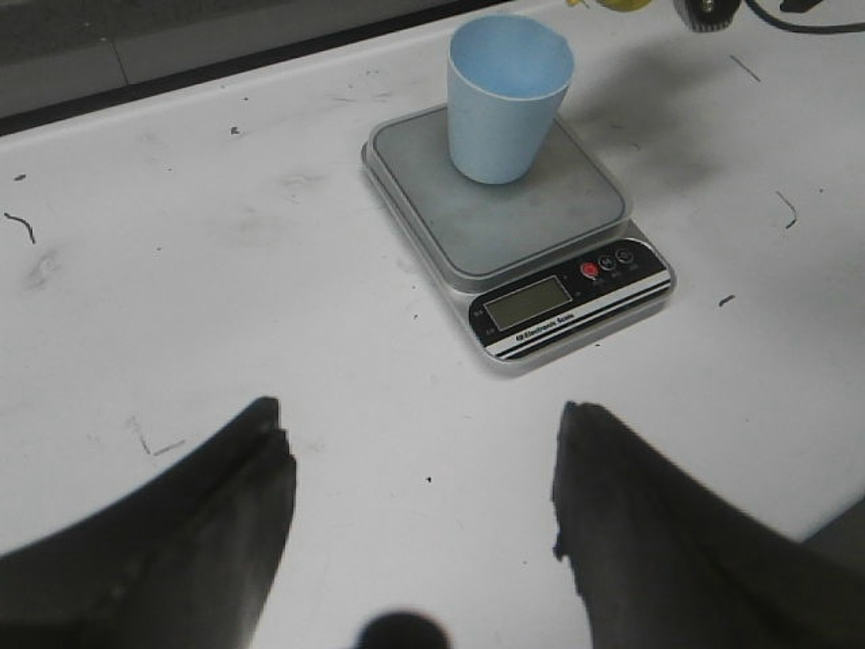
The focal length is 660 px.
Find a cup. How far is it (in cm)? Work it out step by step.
Position in the image: (508, 61)
Opposite edges: (448, 99), (561, 99)
Size in pixels = 561 - 448 = 113 px
Real size ~ 6.7 cm
Depth = focal length * real size / size in pixels = 660 * 6.7 / 113 = 39.1 cm
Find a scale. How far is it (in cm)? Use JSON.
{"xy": [542, 264], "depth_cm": 42.6}
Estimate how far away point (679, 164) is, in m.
0.523
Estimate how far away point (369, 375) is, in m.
0.400
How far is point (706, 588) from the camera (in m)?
0.072
